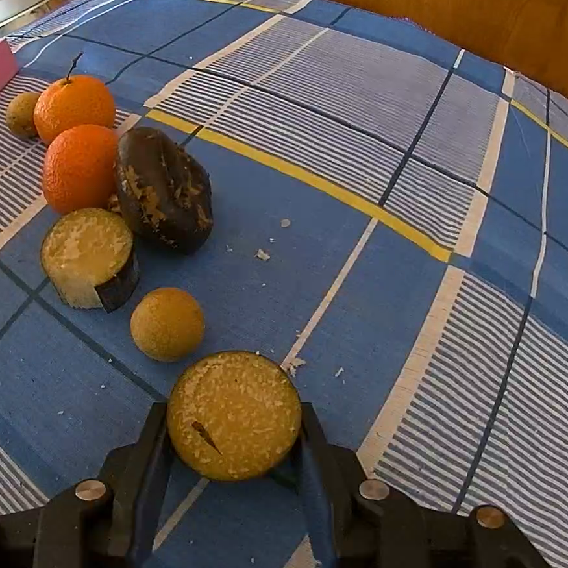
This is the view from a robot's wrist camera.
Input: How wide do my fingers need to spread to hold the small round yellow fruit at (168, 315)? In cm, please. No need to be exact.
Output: 2 cm
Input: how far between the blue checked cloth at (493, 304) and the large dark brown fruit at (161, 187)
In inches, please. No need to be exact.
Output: 5 in
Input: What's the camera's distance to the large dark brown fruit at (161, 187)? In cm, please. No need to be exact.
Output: 12 cm
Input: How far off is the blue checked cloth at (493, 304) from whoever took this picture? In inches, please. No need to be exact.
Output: 5 in
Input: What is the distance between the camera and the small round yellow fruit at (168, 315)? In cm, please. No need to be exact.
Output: 12 cm
